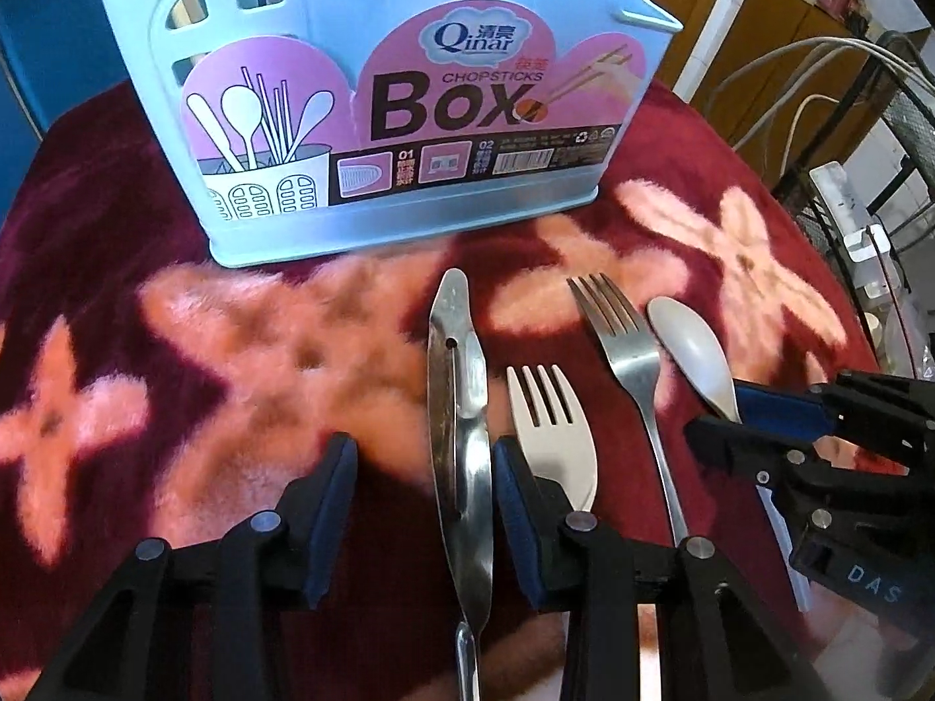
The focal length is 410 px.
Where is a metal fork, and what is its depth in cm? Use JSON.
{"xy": [624, 352], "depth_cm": 13.6}
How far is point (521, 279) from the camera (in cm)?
15.4
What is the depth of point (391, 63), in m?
0.090
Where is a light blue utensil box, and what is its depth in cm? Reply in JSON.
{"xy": [392, 101], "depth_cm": 10.2}
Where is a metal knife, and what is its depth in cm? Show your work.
Location: (455, 405)
Endpoints: (439, 515), (492, 513)
Size in the image = √((492 - 439)² + (515 - 513)²) = 53 px
Actual size ≈ 1.5 cm
Distance = focal length · actual size / size in the image = 410 · 1.5 / 53 = 11.6 cm
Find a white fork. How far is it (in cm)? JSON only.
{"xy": [554, 431], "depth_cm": 12.1}
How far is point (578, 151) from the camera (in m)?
0.149
